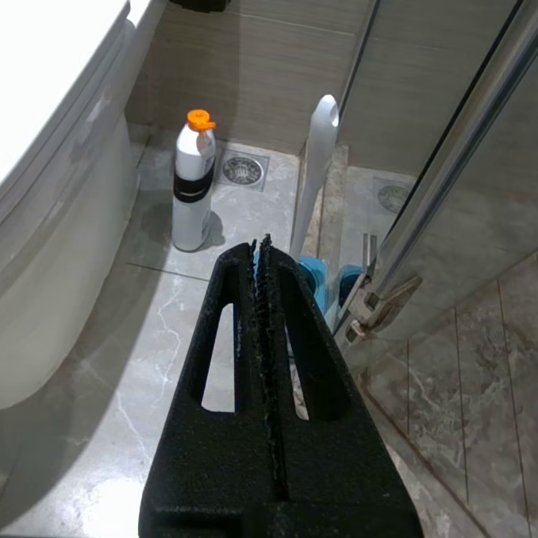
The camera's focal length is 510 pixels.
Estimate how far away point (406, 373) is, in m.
0.679
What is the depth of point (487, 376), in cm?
68.0
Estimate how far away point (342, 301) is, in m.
0.518
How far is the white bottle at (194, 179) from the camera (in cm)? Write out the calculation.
Real size ≈ 5.7 cm
Endpoints: (173, 178), (213, 181)
Apparent size = sqrt((213 - 173)^2 + (181 - 178)^2) = 40 px
Depth = focal length * real size / apparent size = 510 * 5.7 / 40 = 72.7 cm
